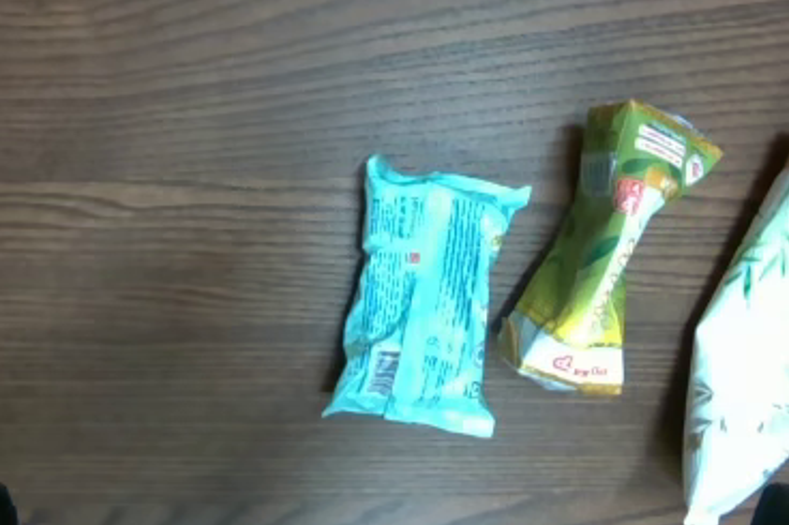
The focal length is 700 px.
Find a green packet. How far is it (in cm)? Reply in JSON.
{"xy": [648, 155], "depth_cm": 29.6}
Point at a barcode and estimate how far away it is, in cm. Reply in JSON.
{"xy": [384, 367], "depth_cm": 33.1}
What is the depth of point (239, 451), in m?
0.354
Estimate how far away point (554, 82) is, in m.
0.355
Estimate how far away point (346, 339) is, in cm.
33.8
